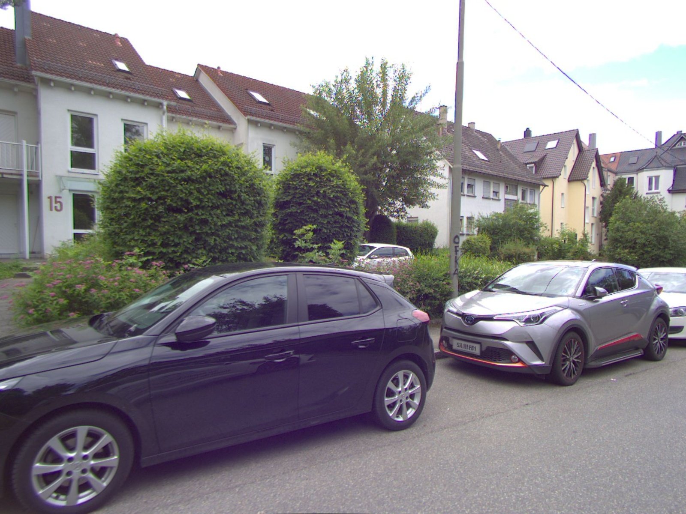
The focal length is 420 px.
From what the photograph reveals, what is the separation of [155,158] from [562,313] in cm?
622

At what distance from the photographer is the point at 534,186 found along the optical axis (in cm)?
3949

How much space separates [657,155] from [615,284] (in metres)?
58.1

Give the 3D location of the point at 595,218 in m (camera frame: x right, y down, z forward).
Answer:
(29.21, -4.28, 50.24)

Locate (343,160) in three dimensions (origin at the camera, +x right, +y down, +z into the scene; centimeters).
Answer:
(-1, -225, 1026)

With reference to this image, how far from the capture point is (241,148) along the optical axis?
25.2 feet

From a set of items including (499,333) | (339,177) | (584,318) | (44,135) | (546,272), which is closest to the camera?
(499,333)

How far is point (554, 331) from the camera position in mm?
5304

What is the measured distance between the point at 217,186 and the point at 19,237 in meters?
12.0

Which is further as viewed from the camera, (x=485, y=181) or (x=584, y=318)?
(x=485, y=181)

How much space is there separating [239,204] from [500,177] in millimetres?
32188

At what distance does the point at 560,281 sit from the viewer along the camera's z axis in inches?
231

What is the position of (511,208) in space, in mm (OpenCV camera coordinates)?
(11708, -3270, 29983)

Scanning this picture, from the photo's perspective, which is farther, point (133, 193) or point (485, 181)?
point (485, 181)

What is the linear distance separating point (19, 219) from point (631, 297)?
60.5 feet

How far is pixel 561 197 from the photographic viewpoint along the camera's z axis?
4605cm

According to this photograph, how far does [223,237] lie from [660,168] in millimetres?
60264

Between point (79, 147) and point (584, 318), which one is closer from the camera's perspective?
point (584, 318)

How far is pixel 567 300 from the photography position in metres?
5.62

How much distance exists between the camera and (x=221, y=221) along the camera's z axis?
7.09 metres

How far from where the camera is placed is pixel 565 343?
5477 mm

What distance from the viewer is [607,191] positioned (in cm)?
4837

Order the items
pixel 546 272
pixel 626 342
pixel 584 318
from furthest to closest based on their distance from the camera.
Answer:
pixel 546 272
pixel 626 342
pixel 584 318
